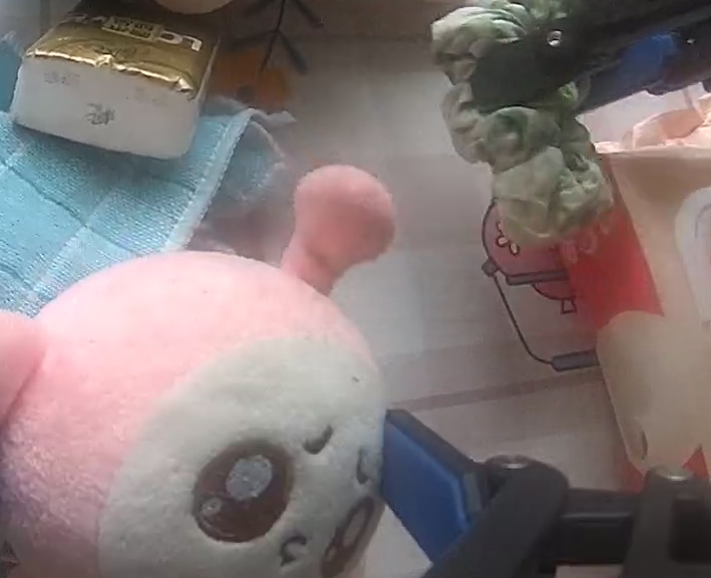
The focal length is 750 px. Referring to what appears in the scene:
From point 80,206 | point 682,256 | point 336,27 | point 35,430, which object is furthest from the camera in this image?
point 336,27

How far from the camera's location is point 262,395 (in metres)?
0.12

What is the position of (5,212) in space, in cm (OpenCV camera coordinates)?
(-9.5, -2.1, 18.9)

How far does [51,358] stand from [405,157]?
184 mm

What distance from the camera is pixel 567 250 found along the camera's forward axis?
0.27 meters

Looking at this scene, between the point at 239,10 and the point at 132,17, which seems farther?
the point at 239,10

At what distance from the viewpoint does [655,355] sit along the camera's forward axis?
236 mm

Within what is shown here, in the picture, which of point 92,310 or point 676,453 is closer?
point 92,310

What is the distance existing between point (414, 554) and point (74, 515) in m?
0.15

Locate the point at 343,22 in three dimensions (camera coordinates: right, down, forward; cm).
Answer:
(-0.2, -10.6, 28.9)

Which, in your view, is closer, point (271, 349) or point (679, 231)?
point (271, 349)

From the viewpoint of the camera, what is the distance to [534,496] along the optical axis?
9.6 cm

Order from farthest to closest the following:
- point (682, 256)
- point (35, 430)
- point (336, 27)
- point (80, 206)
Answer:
point (336, 27) > point (682, 256) > point (80, 206) > point (35, 430)

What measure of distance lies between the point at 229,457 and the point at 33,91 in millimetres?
137

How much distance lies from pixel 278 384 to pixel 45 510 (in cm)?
4.3

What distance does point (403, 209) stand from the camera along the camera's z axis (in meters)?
0.27

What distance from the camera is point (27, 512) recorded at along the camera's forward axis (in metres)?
0.11

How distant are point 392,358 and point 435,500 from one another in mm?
137

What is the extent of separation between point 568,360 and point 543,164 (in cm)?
8.1

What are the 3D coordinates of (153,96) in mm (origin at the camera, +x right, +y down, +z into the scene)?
(-56, -55, 203)

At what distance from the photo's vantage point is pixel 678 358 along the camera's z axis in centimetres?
23.4

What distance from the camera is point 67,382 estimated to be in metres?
0.11

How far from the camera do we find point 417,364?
253mm
